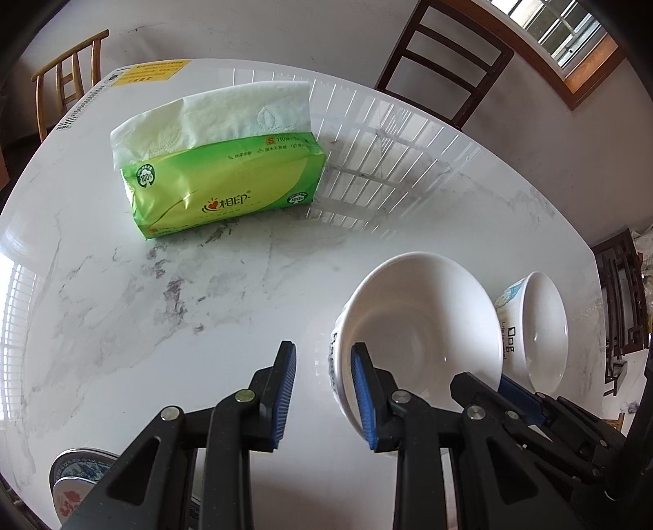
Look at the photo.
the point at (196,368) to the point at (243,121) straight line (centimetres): 15.7
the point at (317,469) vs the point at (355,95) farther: point at (355,95)
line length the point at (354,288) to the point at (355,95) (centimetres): 26.9
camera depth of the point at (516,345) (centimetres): 13.9
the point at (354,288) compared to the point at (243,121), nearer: point at (243,121)
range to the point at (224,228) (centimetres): 17.2
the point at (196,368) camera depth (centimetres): 14.1
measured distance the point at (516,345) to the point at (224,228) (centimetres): 23.5
